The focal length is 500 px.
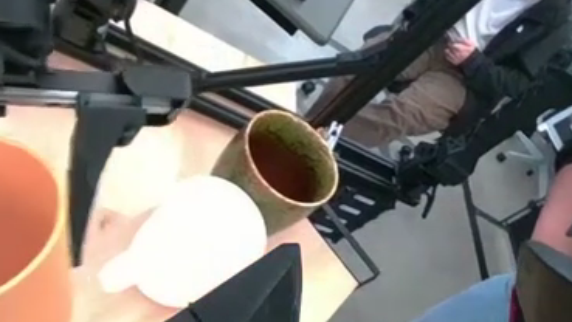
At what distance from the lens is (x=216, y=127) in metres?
0.786

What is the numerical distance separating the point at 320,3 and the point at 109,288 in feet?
2.501

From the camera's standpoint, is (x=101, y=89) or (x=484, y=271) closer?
(x=101, y=89)

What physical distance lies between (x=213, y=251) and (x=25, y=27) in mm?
215

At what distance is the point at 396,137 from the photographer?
1902mm

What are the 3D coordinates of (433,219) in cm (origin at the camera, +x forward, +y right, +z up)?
(242.6, 73.7, -29.1)

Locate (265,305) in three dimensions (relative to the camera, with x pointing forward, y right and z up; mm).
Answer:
(80, -3, -23)

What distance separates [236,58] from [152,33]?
0.143 metres

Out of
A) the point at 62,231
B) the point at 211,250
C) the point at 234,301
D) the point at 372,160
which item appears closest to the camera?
the point at 234,301

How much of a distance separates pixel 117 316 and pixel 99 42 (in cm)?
42.6

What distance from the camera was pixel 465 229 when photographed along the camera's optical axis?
8.363ft

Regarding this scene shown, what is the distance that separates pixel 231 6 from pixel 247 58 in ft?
4.424

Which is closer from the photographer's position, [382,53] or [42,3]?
[42,3]

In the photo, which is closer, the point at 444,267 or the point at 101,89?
the point at 101,89

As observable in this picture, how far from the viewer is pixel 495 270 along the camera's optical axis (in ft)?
8.138

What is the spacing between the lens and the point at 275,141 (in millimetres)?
502

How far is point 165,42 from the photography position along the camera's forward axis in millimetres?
817

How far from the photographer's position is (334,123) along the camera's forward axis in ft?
2.604

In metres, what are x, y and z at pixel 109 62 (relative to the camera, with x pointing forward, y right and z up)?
(0.727, -0.233, 0.132)

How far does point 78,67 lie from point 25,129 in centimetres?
12.6

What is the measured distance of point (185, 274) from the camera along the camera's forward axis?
15.41 inches

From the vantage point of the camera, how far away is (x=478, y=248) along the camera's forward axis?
8.205 ft

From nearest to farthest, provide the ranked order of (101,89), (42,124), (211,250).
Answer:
1. (101,89)
2. (211,250)
3. (42,124)
